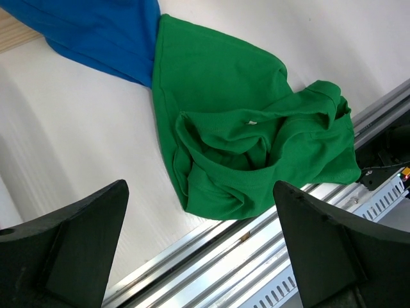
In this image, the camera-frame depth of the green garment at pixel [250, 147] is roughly 0.331 m.
